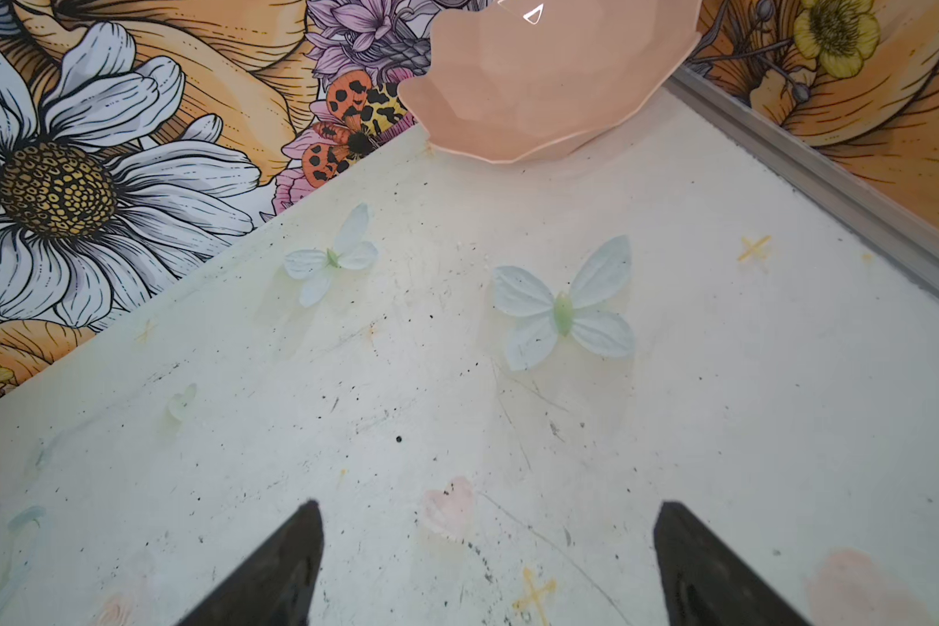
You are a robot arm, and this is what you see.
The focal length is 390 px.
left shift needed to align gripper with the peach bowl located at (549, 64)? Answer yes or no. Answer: No
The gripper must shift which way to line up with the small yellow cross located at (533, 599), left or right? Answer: Right
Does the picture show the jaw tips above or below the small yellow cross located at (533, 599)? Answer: Above
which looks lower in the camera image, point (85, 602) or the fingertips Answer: Point (85, 602)
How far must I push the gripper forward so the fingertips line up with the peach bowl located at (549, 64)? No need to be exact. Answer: 38 centimetres
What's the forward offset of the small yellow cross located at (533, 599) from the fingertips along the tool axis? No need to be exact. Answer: 6 centimetres
